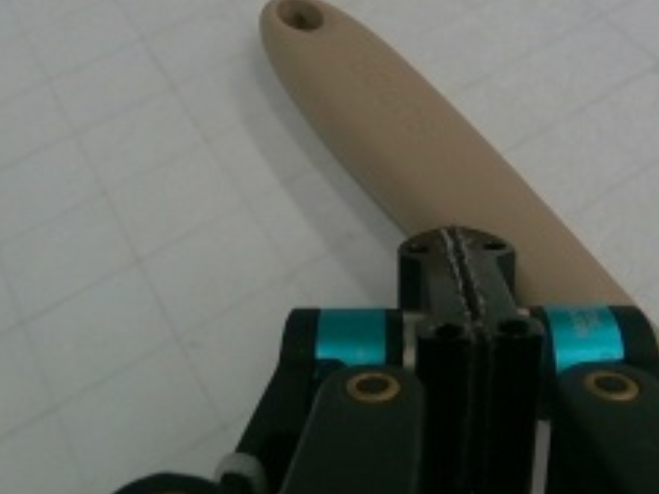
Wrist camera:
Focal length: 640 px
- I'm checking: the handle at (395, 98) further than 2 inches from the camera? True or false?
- true
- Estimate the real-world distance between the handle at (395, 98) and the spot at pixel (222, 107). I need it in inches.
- 1.8 inches
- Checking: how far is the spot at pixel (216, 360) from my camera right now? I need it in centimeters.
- 11.7 centimeters
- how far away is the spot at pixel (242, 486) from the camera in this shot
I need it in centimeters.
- 6.6 centimeters
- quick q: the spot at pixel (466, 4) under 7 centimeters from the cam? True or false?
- false
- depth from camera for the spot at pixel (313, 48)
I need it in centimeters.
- 13.1 centimeters
